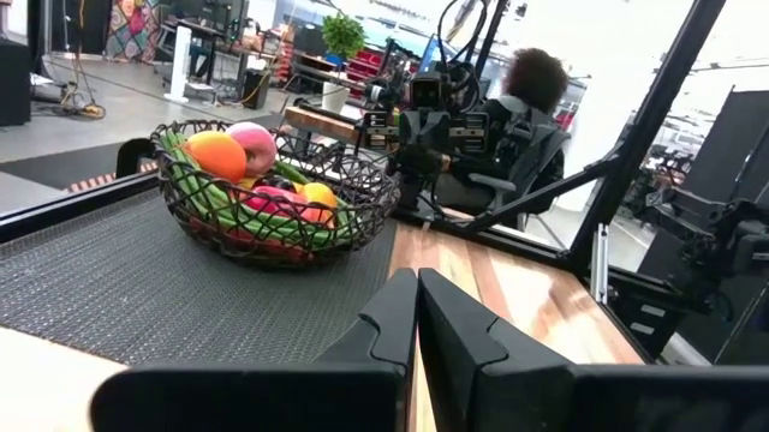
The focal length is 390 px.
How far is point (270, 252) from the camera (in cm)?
44.1
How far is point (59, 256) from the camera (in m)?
0.364
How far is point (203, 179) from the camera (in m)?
0.421
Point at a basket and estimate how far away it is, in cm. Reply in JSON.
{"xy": [273, 239], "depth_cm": 43.5}
